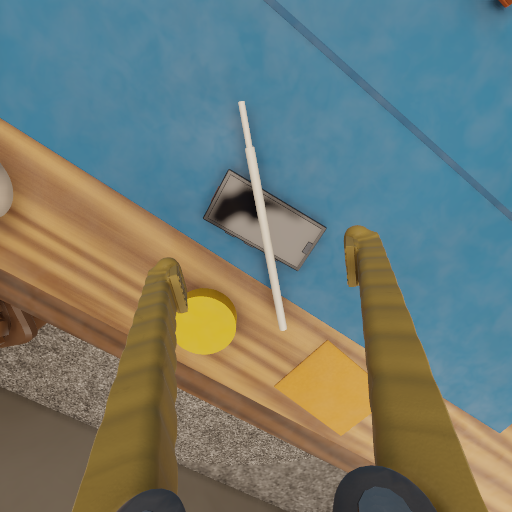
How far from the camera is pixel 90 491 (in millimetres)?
62

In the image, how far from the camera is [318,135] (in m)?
0.333

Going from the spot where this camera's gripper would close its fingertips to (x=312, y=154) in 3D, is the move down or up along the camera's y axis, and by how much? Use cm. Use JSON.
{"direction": "up", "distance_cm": 13.8}

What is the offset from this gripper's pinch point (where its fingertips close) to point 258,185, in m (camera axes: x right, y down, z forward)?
(-0.003, -0.095, 0.095)

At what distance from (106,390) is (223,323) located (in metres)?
1.338

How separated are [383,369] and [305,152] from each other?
12.19 inches

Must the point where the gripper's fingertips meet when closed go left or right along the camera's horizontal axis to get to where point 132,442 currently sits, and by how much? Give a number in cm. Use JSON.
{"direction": "left", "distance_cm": 4.0}

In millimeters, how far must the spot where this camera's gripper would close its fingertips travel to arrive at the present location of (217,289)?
188

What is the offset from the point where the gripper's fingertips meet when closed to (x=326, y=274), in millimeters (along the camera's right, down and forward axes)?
(100, 22, 159)

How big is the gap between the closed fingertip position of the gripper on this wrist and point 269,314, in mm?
207

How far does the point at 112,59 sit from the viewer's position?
30.3 centimetres

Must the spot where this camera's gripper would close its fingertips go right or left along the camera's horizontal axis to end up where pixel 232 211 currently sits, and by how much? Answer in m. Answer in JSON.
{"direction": "left", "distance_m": 0.037}

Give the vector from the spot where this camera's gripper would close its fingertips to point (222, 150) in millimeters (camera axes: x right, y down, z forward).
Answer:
(-49, -142, 102)

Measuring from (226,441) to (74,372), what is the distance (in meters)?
0.892

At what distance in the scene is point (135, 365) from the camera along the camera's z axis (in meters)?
0.105

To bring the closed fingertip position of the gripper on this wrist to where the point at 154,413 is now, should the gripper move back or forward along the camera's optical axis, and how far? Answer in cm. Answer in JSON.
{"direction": "back", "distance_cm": 15.1}

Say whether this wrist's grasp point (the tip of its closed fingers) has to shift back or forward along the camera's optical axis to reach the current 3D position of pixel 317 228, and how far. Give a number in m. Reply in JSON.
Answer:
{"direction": "forward", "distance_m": 0.125}

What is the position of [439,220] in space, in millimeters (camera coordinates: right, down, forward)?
(260, -50, 371)

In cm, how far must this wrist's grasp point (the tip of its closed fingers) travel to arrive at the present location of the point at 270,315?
20.8

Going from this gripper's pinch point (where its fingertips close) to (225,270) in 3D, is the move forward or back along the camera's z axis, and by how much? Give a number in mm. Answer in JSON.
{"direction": "forward", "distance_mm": 161}
